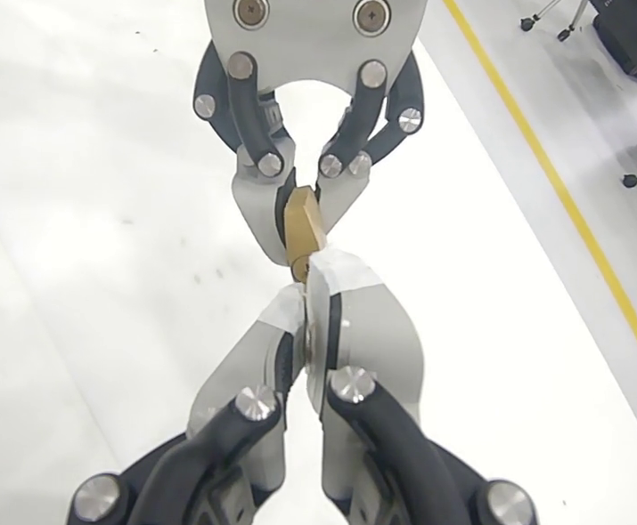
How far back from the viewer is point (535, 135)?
6.994 ft

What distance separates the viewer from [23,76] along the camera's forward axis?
0.991 ft

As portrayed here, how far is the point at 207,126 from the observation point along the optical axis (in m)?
0.355

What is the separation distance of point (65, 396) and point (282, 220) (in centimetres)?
17.2

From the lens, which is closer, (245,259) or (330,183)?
(330,183)

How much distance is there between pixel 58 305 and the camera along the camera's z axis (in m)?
0.252

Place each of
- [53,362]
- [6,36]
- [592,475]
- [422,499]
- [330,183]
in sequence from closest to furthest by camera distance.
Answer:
1. [422,499]
2. [330,183]
3. [53,362]
4. [6,36]
5. [592,475]

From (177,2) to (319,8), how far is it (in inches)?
12.84

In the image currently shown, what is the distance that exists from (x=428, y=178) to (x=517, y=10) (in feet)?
9.891

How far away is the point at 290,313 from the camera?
11.7cm

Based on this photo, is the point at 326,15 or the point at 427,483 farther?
the point at 326,15

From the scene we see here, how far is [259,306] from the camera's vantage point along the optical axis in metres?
0.310

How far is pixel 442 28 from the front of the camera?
7.247 feet

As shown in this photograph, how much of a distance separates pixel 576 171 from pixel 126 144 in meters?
2.338

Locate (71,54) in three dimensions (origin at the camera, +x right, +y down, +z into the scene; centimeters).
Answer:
(-19.8, -16.9, 32.7)

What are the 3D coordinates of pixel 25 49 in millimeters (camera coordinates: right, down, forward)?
(-228, -168, 311)

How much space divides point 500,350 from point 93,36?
0.448 meters

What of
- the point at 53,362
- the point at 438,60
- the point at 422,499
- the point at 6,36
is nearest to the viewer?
the point at 422,499

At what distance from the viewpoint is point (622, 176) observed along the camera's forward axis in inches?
93.31

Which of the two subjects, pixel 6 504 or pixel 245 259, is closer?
pixel 6 504

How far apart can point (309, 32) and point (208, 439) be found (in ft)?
0.461

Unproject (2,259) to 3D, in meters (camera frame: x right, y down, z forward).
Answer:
(-0.199, -0.003, 0.248)

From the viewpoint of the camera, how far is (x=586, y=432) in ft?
1.314
